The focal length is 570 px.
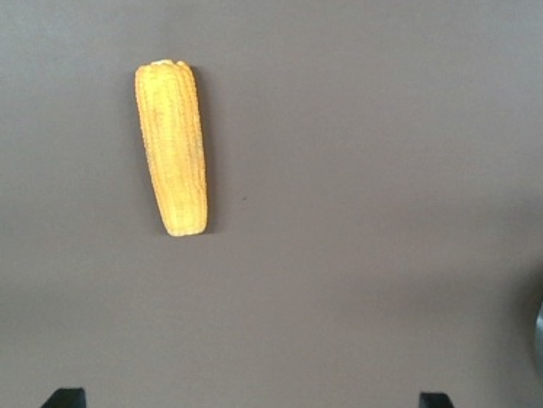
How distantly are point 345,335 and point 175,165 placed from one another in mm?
241

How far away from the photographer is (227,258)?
55.2 cm

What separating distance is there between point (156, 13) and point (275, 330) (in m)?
0.32

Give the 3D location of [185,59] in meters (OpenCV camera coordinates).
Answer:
(-0.078, -0.132, 0.515)

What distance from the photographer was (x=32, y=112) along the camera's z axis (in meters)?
0.53

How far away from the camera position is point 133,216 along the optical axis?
545mm

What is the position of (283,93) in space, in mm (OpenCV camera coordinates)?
(11, -101, 519)

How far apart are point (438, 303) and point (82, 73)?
40.6 centimetres

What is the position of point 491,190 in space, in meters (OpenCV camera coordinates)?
(0.212, -0.013, 0.533)

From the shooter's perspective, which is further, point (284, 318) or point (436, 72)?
point (284, 318)

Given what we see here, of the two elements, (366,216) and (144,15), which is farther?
(366,216)

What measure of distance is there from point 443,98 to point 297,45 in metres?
0.14

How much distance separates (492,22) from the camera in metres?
0.50

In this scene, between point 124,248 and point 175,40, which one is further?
point 124,248

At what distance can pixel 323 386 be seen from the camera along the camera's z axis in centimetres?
57.7

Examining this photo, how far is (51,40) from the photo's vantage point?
51.4 centimetres

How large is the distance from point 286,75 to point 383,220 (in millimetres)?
166

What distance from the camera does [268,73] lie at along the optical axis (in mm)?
516

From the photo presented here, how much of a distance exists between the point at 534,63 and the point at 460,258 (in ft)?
0.65

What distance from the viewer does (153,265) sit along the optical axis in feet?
1.82

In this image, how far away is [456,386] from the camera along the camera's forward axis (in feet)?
1.89
